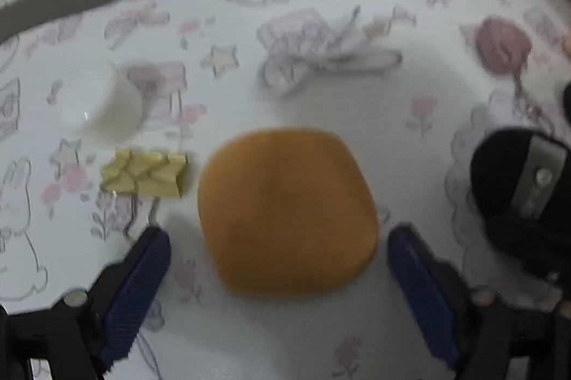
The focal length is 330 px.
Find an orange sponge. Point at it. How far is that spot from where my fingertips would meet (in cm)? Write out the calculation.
Where the fingertips would meet: pixel (279, 228), depth ≈ 13.1 cm
Orange sponge: pixel (287, 212), depth ≈ 10.9 cm
Forward = object depth - fingertip depth = 10.9 - 13.1 = -2.2 cm
Right of the fingertips ≈ 0.3 cm
Down from the fingertips ≈ -1.1 cm
Distance = √(forward² + right² + down²) = √((-2.2)² + 0.3² + (-1.1)²) = 2.5 cm
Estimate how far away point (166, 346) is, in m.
0.098
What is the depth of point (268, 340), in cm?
10.1
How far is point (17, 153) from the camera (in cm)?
13.2
